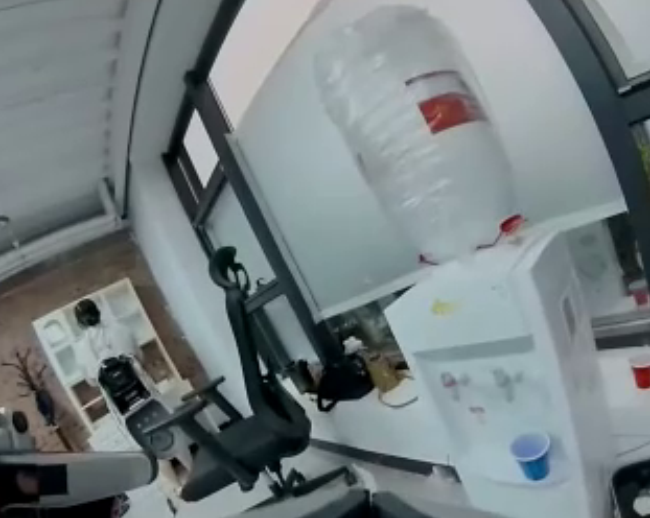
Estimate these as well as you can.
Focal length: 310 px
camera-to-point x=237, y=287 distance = 4 feet
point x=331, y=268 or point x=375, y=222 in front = point x=375, y=222
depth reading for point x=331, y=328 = 6 feet
